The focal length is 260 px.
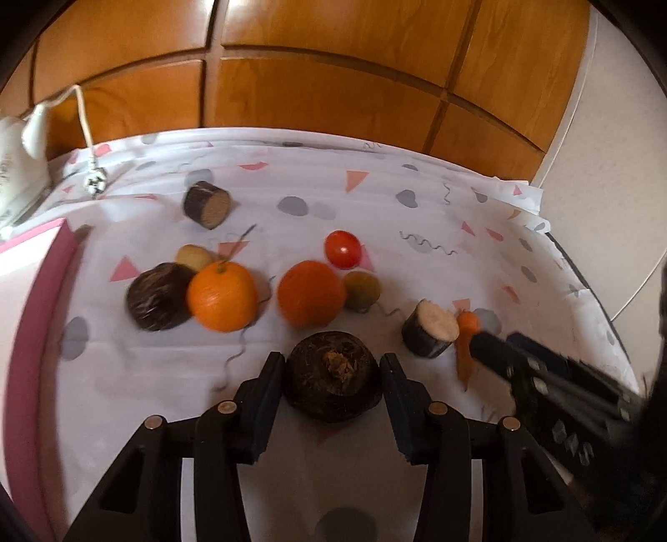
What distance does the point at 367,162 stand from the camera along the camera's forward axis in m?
0.34

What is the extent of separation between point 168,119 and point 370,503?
1.556 ft

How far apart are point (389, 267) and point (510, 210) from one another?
1.011 feet

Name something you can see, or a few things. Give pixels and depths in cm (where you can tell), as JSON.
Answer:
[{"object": "pink box", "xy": [37, 313]}, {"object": "dark round root", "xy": [333, 391], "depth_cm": 10.2}, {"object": "white kettle", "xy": [16, 166]}, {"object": "cut dark cylinder", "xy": [207, 203], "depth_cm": 16.8}, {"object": "red tomato", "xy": [342, 249], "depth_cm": 18.0}, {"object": "kiwi", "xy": [361, 289], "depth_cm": 15.8}]

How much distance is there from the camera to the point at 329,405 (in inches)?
3.99

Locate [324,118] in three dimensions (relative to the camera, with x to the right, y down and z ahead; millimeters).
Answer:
(-10, -265, 332)

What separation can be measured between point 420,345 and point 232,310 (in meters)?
0.11

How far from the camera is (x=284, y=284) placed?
142 millimetres

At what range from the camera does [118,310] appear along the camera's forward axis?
118 millimetres

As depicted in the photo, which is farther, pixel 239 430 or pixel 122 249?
pixel 122 249

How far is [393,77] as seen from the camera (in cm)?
29.0

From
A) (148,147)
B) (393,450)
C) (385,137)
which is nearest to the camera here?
(393,450)

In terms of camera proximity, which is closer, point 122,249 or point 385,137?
point 122,249

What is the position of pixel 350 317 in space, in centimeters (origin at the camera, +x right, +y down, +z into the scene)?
(1.2, 1.7, 16.3)

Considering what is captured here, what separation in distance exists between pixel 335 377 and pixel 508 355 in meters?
0.09

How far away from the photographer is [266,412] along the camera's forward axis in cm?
8.1

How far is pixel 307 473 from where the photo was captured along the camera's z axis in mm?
94

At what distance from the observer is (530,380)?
8.2cm
